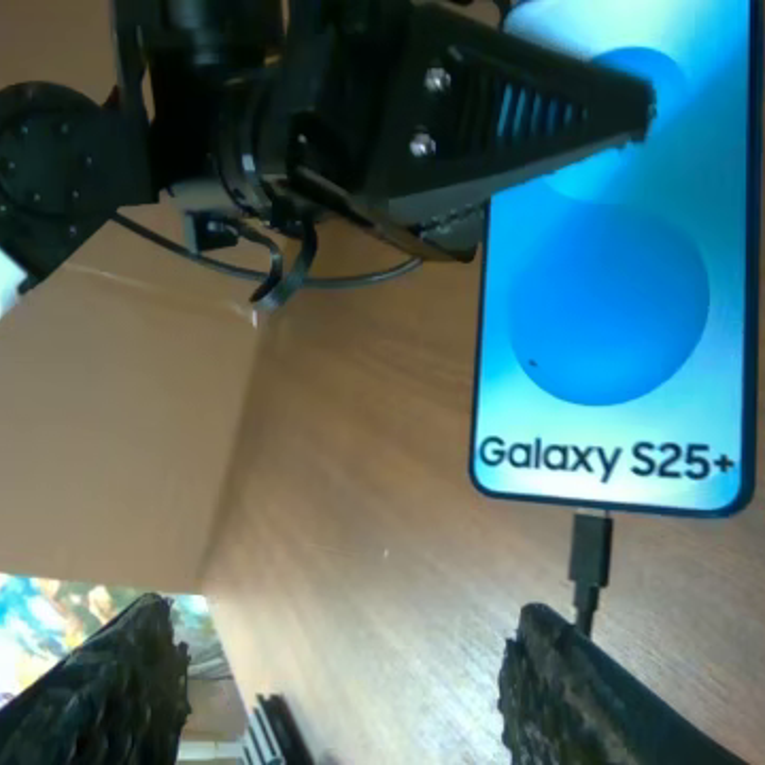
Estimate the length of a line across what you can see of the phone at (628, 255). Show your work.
Physical size: about 7.2 cm
Edges: (486, 252), (758, 259)
Size in pixels = sqrt((758 - 486)^2 + (259 - 252)^2) = 272 px
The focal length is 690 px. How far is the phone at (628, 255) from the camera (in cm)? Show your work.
Depth = focal length * physical size / size in pixels = 690 * 7.2 / 272 = 18.3 cm
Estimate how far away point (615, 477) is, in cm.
17.6
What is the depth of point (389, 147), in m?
0.212
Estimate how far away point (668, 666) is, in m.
0.284
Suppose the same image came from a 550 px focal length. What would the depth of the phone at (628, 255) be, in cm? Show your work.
Depth = focal length * physical size / size in pixels = 550 * 7.2 / 272 = 14.6 cm
